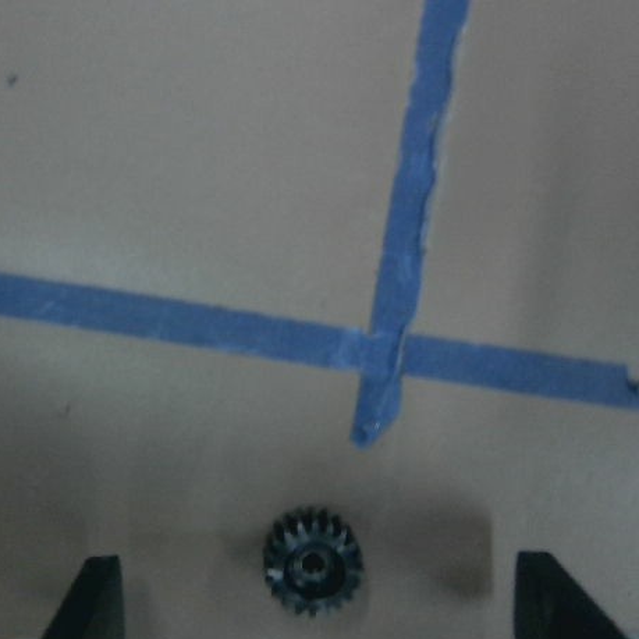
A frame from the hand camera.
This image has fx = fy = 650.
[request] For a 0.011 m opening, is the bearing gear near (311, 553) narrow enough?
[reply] no
